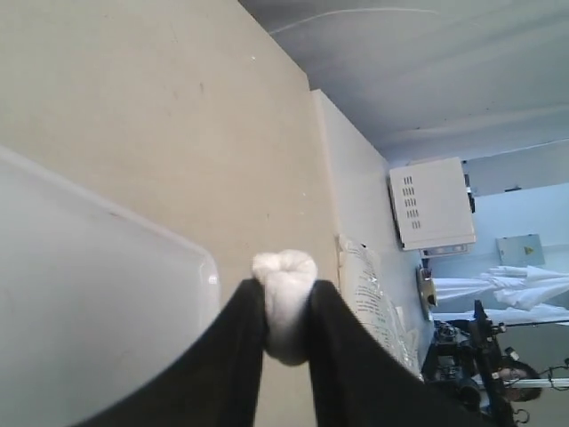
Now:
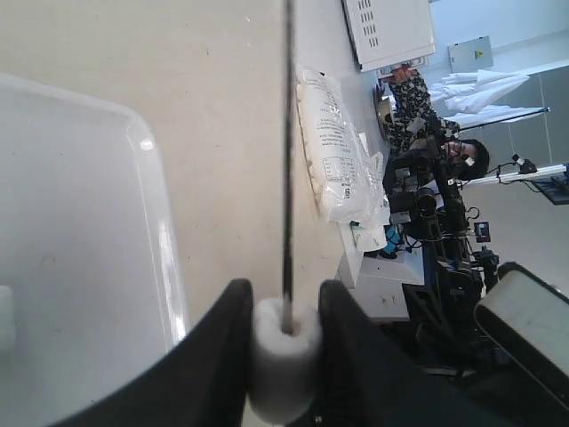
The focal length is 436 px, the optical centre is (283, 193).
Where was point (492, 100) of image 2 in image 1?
[544, 298]
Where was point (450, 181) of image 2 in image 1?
[494, 375]
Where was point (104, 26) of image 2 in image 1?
[200, 189]
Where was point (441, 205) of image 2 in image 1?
[486, 403]
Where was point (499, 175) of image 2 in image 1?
[551, 379]
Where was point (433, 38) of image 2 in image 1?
[474, 229]
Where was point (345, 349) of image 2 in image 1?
on the gripper
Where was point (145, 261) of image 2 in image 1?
hidden
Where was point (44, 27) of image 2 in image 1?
[163, 186]
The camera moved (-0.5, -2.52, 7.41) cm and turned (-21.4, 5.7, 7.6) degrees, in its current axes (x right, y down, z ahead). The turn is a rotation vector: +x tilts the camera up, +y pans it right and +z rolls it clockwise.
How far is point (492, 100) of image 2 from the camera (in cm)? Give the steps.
Same point in image 1: (544, 298)
Lens distortion: small
Without the rotation = (544, 298) rotated by (21.4, -5.7, -7.6) degrees = (487, 101)
Parallax in x = 487 - 492 = -5 px, too small to triangulate
Depth by eye ≈ 344.4 cm
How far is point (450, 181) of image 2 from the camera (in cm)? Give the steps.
Same point in image 1: (494, 375)
Lens distortion: small
Without the rotation = (494, 375) rotated by (21.4, -5.7, -7.6) degrees = (440, 176)
Parallax in x = 440 - 450 = -10 px
Pixels from centre = 440 - 283 = 157 px
Depth = (focal length · move right - pixels from centre · move ahead) / parallax = (436 · (-0.5) - 157 · 7.41) / (-10) = (-218 - 1163.37) / (-10) = -1381.37 / (-10) = 138.1 cm
